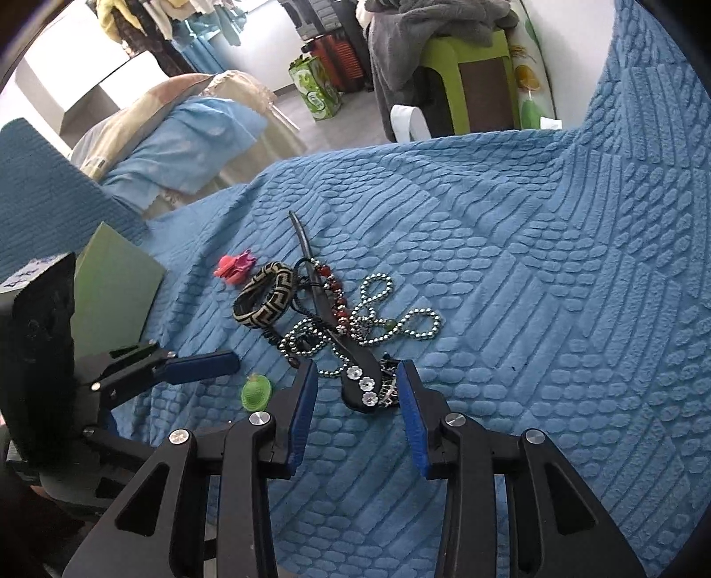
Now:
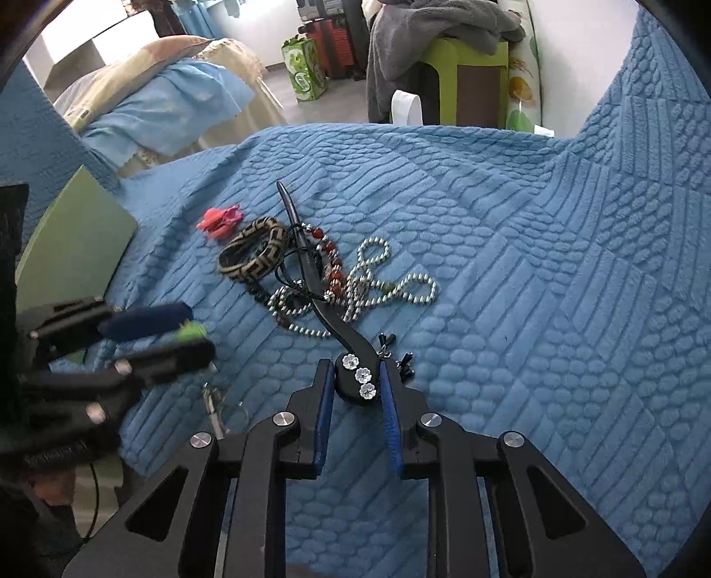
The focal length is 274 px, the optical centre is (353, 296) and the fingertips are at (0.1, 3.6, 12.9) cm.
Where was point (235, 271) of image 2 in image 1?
[247, 319]
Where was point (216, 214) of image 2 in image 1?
[229, 261]
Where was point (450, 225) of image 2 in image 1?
[455, 249]
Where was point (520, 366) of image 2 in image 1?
[530, 396]
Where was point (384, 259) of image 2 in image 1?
[387, 294]
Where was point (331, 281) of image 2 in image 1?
[339, 318]
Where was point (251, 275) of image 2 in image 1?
[262, 321]
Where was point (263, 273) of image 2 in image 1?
[273, 318]
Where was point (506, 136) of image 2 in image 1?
[510, 137]
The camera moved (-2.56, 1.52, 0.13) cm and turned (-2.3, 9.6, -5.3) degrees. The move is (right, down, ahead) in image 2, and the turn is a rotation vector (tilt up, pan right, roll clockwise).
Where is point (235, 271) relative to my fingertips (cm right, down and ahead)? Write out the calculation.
Same point in image 1: (247, 319)
Lens distortion: small
With the camera's turn undone = (247, 319) rotated by (2.3, -9.6, 5.3) degrees = (189, 296)
Parallax in x = 189 - 235 = -46 px
Pixels from centre = 189 - 353 = -164 px
Depth = (focal length * move right - pixels from centre * move ahead) / parallax = (274 * (-2.56) - (-164) * 0.13) / (-46) = (-701.44 - (-21.32)) / (-46) = -680.12 / (-46) = 14.8 cm
Right of the camera ≈ -6.8 cm
Down from the camera ≈ -1.4 cm
From the fingertips = (right, down, depth) - fingertips = (-6.8, -1.4, 14.8) - (0.1, 3.6, 12.9) = (-6.9, -5.0, 1.9) cm
Between the fingers? no
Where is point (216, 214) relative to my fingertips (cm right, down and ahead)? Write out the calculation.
Same point in image 1: (229, 261)
Lens distortion: too large to triangulate
Depth ≈ 18.2 cm
Right of the camera ≈ -10.4 cm
Down from the camera ≈ -6.2 cm
From the fingertips = (right, down, depth) - fingertips = (-10.4, -6.2, 18.2) - (0.1, 3.6, 12.9) = (-10.5, -9.8, 5.3) cm
Between the fingers? no
